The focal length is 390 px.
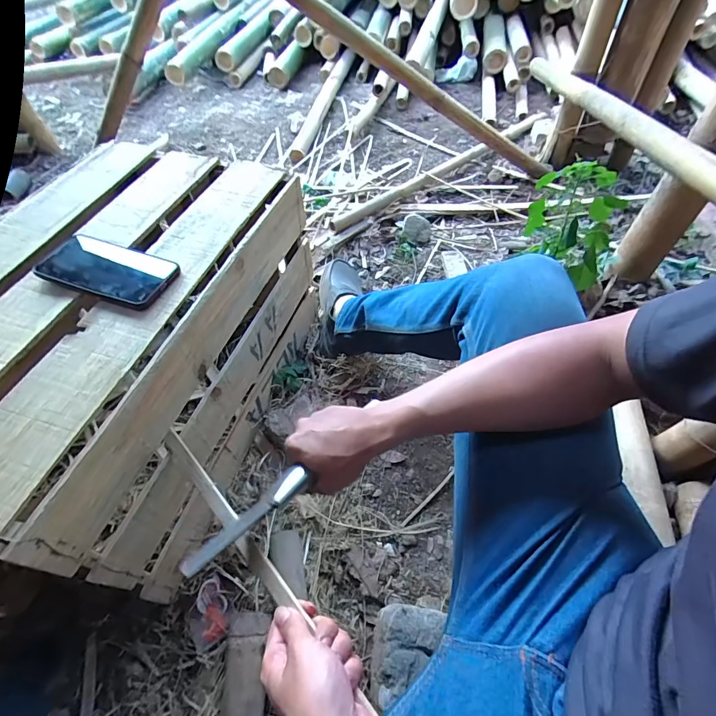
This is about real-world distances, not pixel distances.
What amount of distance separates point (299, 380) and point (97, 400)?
40.3 centimetres

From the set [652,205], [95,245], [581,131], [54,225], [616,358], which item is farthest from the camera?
[581,131]

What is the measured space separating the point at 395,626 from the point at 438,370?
1.567ft

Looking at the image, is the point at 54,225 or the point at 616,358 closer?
the point at 616,358

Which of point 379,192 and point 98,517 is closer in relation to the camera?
point 98,517

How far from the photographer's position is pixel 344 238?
105.1 centimetres

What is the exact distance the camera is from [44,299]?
1.520 ft

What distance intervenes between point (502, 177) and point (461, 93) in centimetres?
67.8

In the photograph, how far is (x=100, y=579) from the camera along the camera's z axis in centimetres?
42.6

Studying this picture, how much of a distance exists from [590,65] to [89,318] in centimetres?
126.8

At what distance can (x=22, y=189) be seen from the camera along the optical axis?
128.7 cm

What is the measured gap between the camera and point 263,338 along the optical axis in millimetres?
657

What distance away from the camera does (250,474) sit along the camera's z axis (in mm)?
674

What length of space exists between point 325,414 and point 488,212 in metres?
0.919

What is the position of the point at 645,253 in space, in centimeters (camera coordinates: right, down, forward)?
(63.9, -23.2, 87.5)

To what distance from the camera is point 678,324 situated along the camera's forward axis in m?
0.281

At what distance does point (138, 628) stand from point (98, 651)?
5.2 cm

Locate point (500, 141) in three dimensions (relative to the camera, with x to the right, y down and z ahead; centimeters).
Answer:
(41.0, -62.1, 113.1)

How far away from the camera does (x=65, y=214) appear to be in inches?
22.41

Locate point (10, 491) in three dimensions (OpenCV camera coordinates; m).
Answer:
(-0.294, 0.113, 0.334)

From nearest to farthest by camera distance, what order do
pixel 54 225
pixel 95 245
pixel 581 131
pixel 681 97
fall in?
pixel 95 245, pixel 54 225, pixel 581 131, pixel 681 97

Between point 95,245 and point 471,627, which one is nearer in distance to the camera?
point 471,627

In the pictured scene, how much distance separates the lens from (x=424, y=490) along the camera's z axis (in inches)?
26.49
